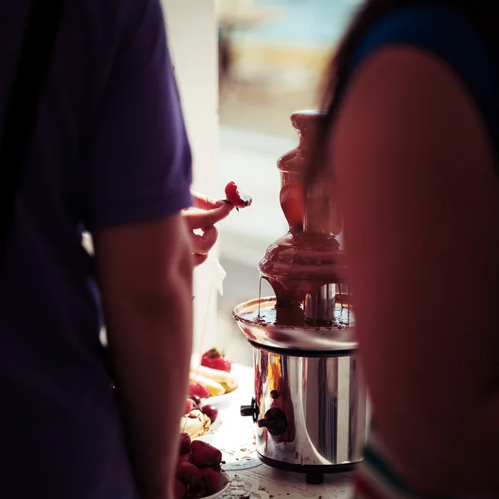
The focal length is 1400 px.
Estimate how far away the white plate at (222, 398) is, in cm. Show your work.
Edge pixels: (204, 404), (236, 380)
Actual span ≈ 6.3 cm
Span in the image = sqrt((236 - 204)^2 + (404 - 380)^2) = 40 px
Depth = focal length * actual span / span in the image = 1400 * 6.3 / 40 = 220.5 cm
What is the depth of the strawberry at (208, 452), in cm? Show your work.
Edge pixels: (191, 454), (221, 454)
Actual span ≈ 4.1 cm
Span in the image = 221 - 191 = 30 px
Depth = focal length * actual span / span in the image = 1400 * 4.1 / 30 = 191.3 cm
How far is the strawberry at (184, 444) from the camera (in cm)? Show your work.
Edge pixels: (184, 432), (182, 455)
Actual span ≈ 3.1 cm
Span in the image = sqrt((184 - 182)^2 + (455 - 432)^2) = 23 px
Depth = focal length * actual span / span in the image = 1400 * 3.1 / 23 = 188.7 cm
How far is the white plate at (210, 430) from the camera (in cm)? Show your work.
Edge pixels: (191, 439), (220, 417)
Actual span ≈ 5.4 cm
Span in the image = sqrt((220 - 191)^2 + (439 - 417)^2) = 36 px
Depth = focal length * actual span / span in the image = 1400 * 5.4 / 36 = 210.0 cm
